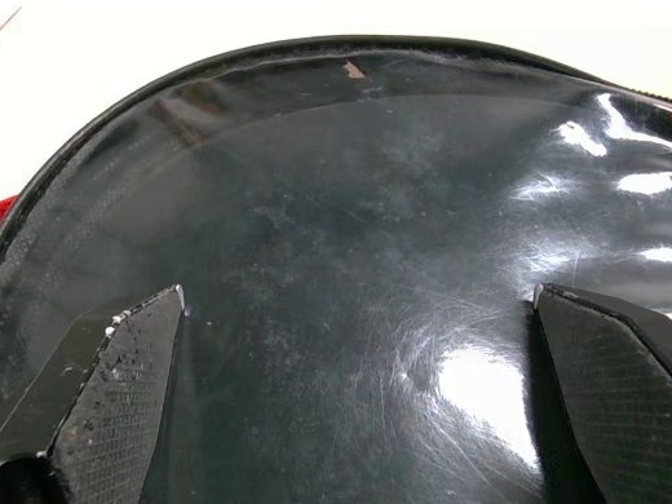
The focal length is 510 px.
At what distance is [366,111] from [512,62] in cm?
4.2

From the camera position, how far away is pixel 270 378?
3.88 inches

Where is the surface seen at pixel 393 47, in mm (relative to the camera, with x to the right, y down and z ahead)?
(16, -58, 147)

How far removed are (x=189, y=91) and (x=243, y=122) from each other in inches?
0.71

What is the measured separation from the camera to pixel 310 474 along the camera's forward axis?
0.09 m

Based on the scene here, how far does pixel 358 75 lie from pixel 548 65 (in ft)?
0.17

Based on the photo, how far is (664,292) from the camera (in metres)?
0.11

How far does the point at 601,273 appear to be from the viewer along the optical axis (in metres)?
0.11

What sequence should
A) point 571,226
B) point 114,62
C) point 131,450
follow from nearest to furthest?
point 131,450 < point 571,226 < point 114,62

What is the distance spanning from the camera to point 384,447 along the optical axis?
0.296 feet

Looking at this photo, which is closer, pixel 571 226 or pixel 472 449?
pixel 472 449

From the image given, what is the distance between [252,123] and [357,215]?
0.04 metres

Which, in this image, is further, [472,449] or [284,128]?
[284,128]

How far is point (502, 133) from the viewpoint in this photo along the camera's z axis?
0.13 m

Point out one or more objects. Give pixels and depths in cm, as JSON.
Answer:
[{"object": "case", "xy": [337, 212], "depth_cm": 12.2}]

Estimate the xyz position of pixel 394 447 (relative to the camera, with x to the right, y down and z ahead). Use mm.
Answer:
(10, 35, 90)

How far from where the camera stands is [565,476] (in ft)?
0.28

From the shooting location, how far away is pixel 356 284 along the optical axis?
10.9 centimetres
